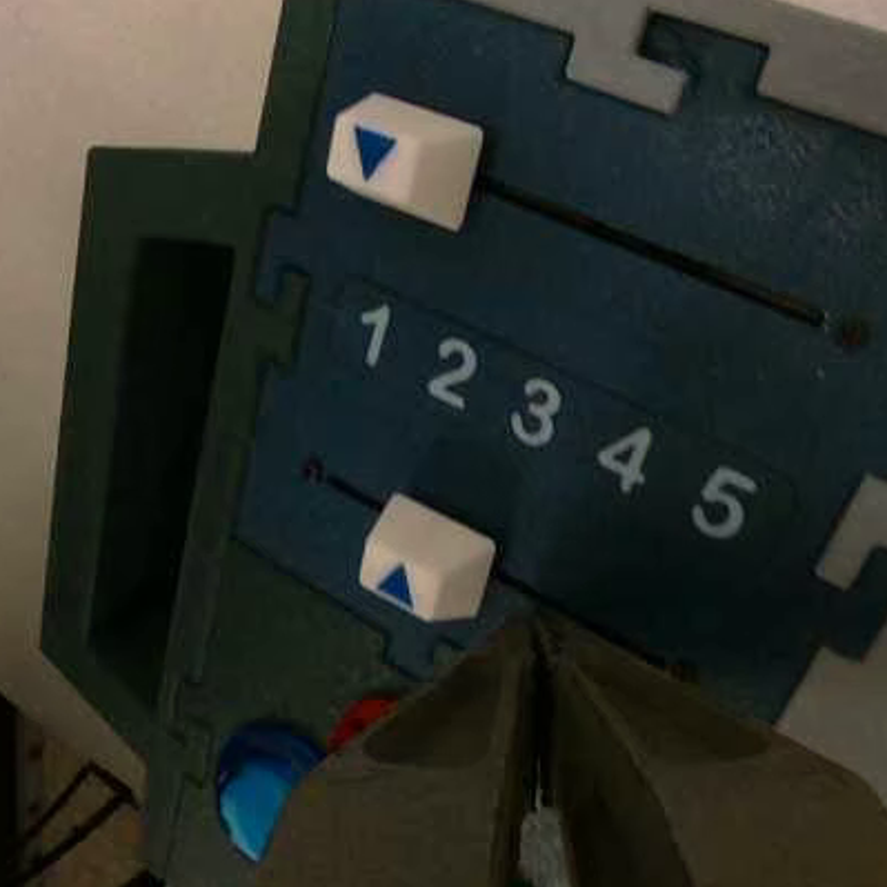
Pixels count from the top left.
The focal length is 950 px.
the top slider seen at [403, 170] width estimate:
19 millimeters.
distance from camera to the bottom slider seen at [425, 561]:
140 millimeters.
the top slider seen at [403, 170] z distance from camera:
123 millimeters.
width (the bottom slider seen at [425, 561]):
20 millimeters.
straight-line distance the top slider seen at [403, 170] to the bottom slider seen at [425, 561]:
55 millimeters.
